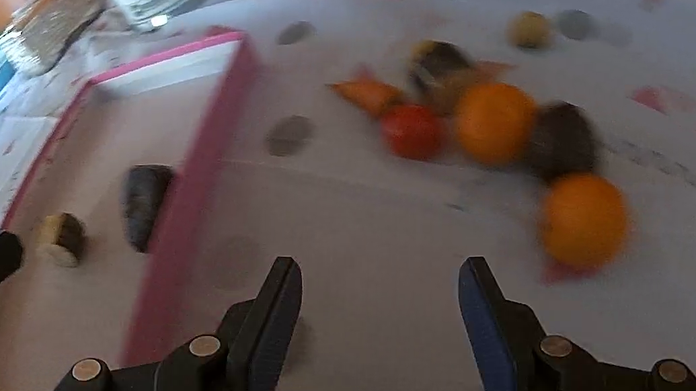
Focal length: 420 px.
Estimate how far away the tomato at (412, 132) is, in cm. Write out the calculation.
Actual size ≈ 3.1 cm
Edges: (381, 132), (443, 132)
Size in pixels = 443 - 381 = 62 px
Depth = focal length * actual size / size in pixels = 420 * 3.1 / 62 = 21.0 cm
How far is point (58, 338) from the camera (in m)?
0.173
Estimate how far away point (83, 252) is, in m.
0.213
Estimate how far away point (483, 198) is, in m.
0.190
